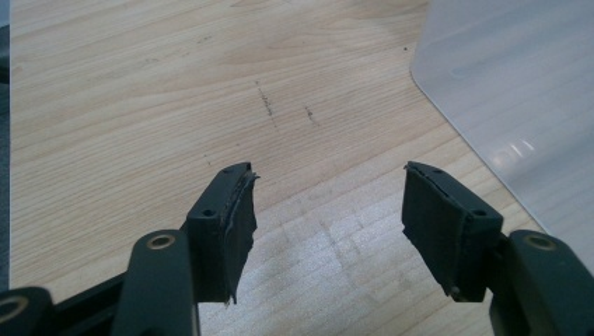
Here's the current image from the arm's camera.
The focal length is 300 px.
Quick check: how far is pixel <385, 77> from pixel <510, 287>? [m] Roughly 0.149 m.
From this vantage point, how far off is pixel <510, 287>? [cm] Roughly 6.2 cm from the viewpoint.
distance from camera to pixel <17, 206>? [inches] Roughly 6.3 in.
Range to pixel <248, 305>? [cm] I'd estimate 13.2 cm.
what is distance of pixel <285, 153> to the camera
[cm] I'd say 16.7 cm.
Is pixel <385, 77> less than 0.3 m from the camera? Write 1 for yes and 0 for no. 1
